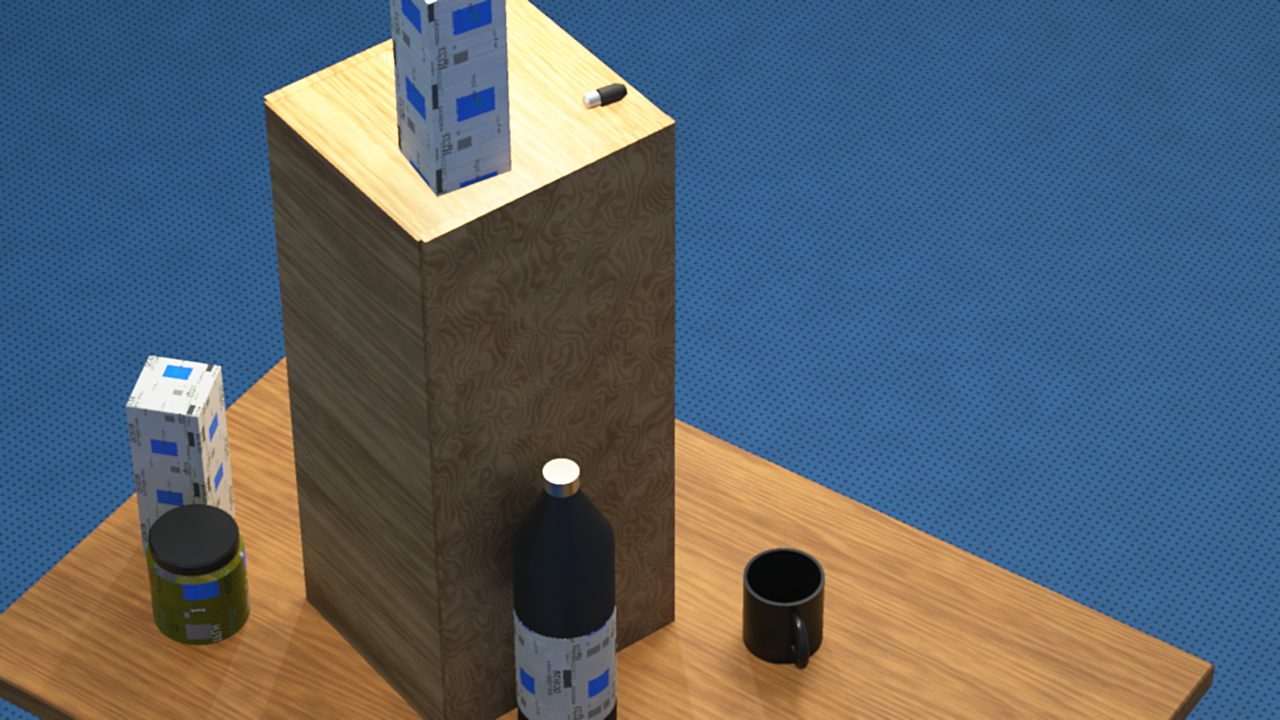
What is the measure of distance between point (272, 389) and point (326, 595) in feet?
1.061

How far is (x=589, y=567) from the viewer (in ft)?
11.425

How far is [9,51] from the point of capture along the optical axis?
5405mm

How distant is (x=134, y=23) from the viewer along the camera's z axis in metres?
5.448

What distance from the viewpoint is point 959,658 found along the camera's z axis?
3725mm

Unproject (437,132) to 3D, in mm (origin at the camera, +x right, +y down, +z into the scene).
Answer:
(-159, -179, 3258)

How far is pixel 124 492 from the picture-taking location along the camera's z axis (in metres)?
4.790

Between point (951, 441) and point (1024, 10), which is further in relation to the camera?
point (1024, 10)

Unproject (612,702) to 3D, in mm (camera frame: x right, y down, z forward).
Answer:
(-24, 299, 3621)

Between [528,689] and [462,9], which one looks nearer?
[462,9]

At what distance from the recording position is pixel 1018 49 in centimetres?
539.6

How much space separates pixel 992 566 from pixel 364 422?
0.652 meters

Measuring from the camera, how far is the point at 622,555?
143.90 inches

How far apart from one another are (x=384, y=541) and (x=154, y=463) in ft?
0.926

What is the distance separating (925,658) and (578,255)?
577mm

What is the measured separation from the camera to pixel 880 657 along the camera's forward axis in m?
3.726

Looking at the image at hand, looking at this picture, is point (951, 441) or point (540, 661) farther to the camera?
point (951, 441)
